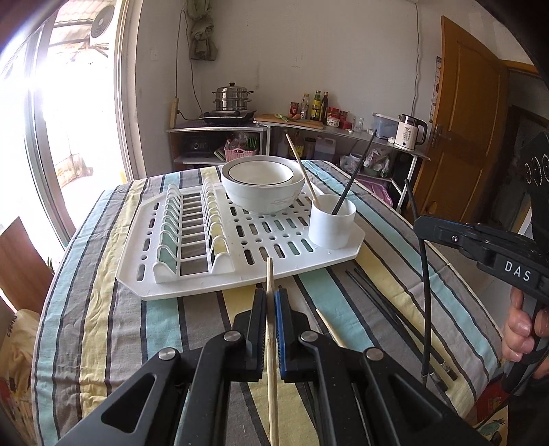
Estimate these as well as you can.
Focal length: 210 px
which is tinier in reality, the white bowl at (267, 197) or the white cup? The white cup.
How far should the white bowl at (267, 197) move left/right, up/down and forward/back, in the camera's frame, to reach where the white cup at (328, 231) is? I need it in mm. 89 mm right, then 54 mm down, then 30 mm back.
